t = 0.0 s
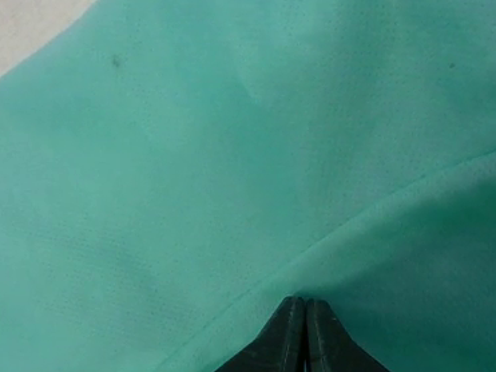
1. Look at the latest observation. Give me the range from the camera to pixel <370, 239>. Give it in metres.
Approximately 0.134 metres.
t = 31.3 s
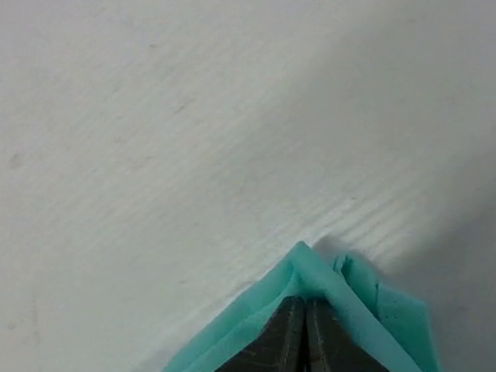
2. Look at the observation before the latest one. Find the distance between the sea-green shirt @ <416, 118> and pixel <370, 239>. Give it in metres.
I get 0.033 metres.
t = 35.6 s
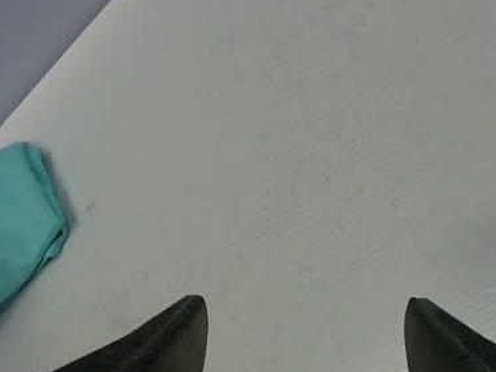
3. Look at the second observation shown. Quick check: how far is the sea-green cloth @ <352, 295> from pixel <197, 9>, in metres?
I get 0.109 metres.
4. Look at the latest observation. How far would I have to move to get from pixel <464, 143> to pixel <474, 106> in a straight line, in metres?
The distance is about 0.027 metres.
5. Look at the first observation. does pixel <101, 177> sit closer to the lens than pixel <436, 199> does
no
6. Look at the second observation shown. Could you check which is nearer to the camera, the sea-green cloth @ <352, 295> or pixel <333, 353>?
pixel <333, 353>
